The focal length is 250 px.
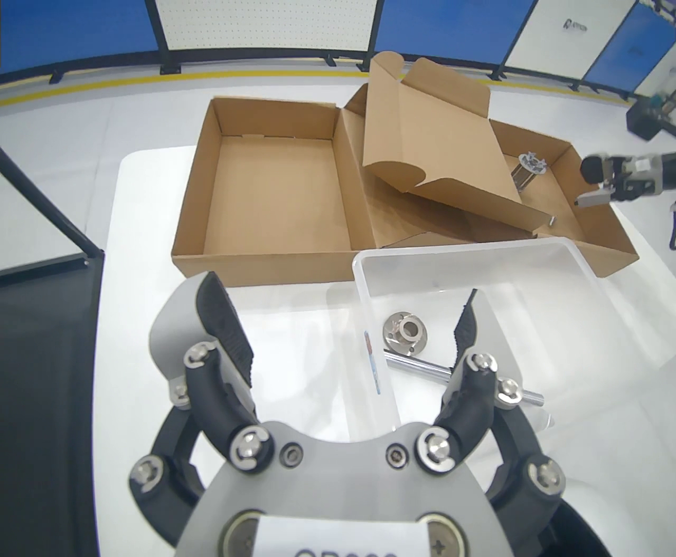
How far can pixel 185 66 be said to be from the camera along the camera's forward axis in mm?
1594

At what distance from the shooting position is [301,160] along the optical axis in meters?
0.447

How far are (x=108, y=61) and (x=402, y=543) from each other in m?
2.453

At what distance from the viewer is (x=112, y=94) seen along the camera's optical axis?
4.657 feet

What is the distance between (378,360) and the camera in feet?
0.705

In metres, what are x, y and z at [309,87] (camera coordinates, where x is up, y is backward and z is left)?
(1.278, -1.621, 0.146)

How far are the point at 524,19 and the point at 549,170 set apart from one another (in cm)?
232.4

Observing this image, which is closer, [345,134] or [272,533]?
[272,533]

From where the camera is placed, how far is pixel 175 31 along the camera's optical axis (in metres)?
1.396

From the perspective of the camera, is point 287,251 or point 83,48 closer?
point 287,251

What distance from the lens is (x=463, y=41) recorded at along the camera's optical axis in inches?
70.61

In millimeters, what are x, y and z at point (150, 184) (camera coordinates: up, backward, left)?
(152, -386, 286)

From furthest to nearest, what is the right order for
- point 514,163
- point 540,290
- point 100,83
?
1. point 100,83
2. point 514,163
3. point 540,290

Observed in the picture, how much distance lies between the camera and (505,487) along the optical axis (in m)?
0.066

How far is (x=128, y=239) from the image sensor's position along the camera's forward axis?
341mm

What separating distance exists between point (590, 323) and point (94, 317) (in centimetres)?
78.3

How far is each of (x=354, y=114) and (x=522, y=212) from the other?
0.317 m

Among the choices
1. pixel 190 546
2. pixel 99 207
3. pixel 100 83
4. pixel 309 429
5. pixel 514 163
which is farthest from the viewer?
pixel 100 83

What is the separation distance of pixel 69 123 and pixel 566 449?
2.324 metres

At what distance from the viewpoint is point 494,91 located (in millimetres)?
2007

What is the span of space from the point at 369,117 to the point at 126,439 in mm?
474

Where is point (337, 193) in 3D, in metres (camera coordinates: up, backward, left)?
(0.147, -0.426, -0.010)

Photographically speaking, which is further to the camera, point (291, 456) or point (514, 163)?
point (514, 163)
